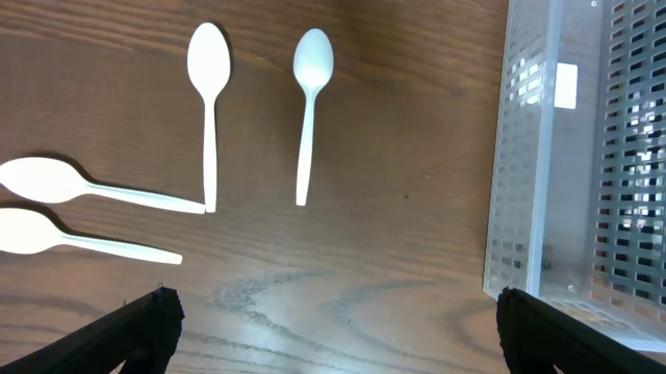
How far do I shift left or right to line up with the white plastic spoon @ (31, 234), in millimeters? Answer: 263 millimeters to the left.
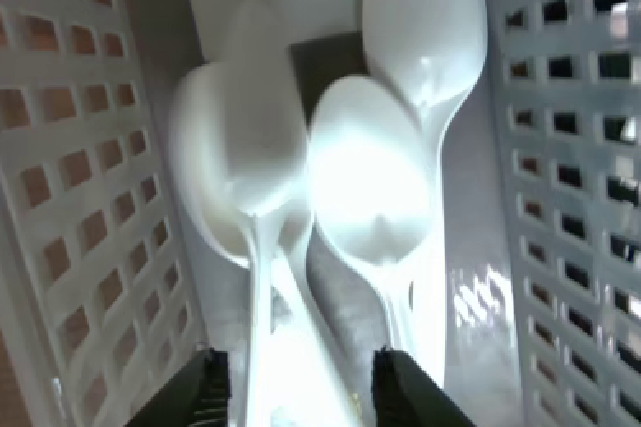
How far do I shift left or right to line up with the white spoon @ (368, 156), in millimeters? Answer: 22 millimeters to the right.
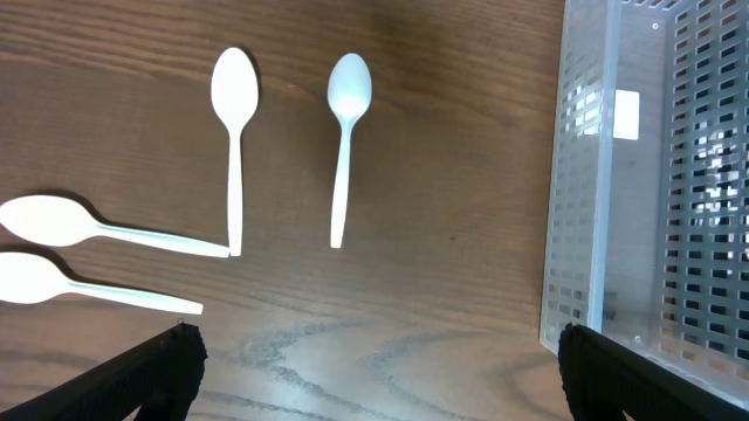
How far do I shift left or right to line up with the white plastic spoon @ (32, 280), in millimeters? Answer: 267 millimeters to the left.
